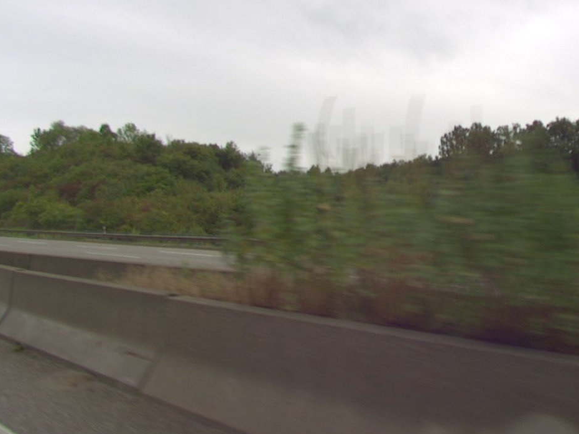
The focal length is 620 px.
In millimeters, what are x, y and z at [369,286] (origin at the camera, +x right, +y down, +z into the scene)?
(2020, 1682, 15500)

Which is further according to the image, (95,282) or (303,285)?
(303,285)

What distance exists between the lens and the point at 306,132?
13.9ft

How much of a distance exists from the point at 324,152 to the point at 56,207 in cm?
7769

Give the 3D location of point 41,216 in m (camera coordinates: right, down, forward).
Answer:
(-26.99, -0.16, 75.09)

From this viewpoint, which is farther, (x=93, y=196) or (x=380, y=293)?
(x=93, y=196)

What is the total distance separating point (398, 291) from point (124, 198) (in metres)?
68.5

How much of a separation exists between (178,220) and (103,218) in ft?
35.1

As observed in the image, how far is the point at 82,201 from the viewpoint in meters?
83.8

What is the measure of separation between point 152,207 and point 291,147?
71877 millimetres

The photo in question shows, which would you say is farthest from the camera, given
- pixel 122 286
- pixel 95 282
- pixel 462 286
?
pixel 462 286

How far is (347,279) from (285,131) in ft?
44.2

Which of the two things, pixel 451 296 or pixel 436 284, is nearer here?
pixel 451 296

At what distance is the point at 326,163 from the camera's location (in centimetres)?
433

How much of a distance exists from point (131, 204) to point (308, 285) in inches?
2399

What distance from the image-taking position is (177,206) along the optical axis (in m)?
77.4

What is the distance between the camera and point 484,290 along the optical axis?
14.5m

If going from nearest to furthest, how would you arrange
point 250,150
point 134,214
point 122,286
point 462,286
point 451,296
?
1. point 250,150
2. point 122,286
3. point 451,296
4. point 462,286
5. point 134,214

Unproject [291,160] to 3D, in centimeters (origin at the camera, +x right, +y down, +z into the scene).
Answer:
(3, -40, 451)

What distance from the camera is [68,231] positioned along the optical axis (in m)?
71.9

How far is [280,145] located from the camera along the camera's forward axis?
4.49m

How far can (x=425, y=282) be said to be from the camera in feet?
54.6

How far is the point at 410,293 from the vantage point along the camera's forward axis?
1364cm
